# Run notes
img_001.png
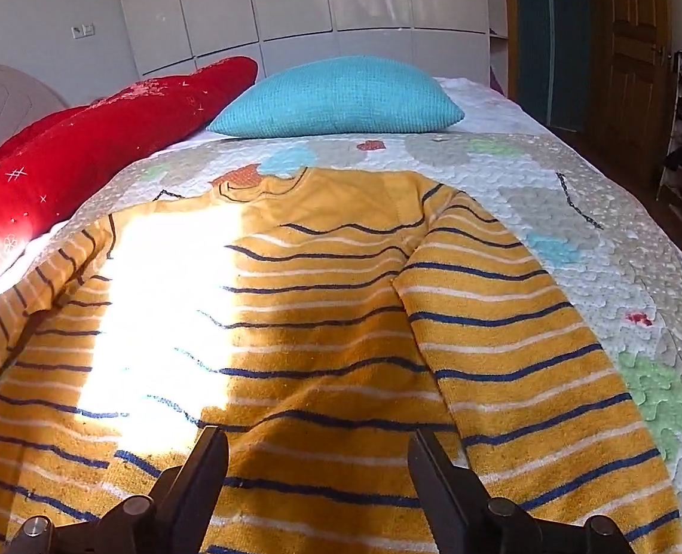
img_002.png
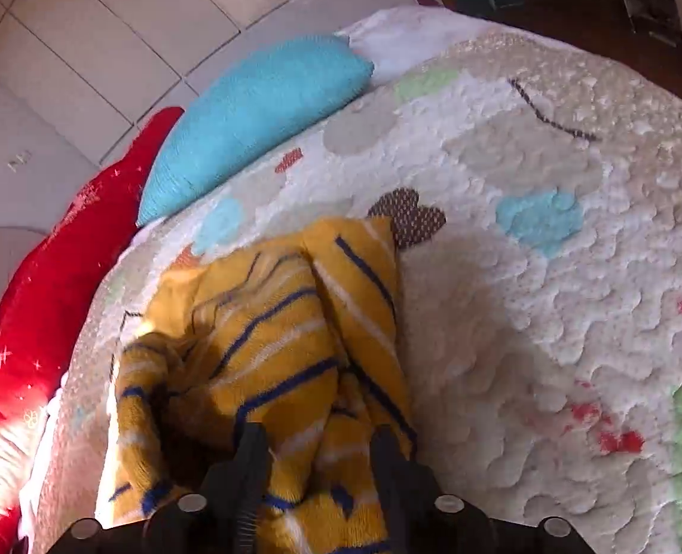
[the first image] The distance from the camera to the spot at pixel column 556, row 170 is 0.42 meters.
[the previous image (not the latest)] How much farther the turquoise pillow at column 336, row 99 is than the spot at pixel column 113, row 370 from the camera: 0.34 meters.
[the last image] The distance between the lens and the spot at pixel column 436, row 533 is 0.06 meters.
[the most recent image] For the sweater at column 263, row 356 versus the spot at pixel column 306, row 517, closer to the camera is the spot at pixel column 306, row 517.
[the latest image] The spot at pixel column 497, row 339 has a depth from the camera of 0.17 meters.
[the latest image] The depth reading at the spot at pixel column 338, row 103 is 0.46 meters.
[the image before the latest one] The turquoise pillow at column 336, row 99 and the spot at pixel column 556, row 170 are 0.36 meters apart.
